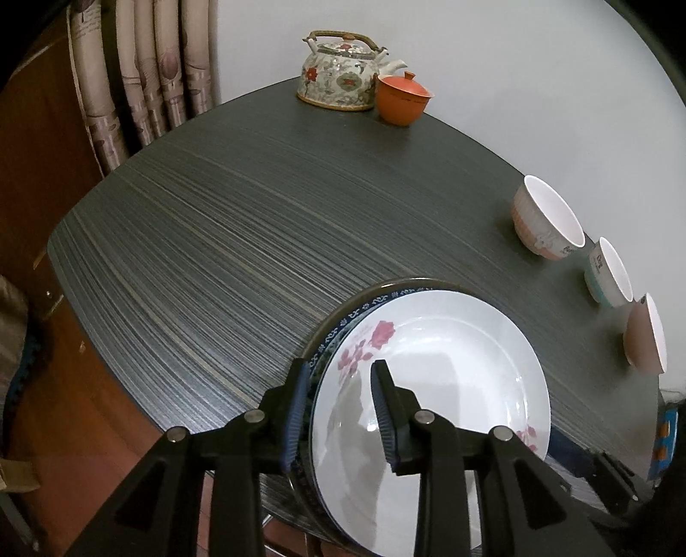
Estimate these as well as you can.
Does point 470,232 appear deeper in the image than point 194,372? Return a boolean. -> True
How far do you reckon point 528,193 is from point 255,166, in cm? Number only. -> 29.6
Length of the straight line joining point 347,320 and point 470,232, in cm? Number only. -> 19.5
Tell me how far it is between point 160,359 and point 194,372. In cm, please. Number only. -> 2.8
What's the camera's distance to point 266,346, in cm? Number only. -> 16.4
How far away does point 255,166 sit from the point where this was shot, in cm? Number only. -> 23.9
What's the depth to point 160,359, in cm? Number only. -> 14.4
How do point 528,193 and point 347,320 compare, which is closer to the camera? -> point 347,320
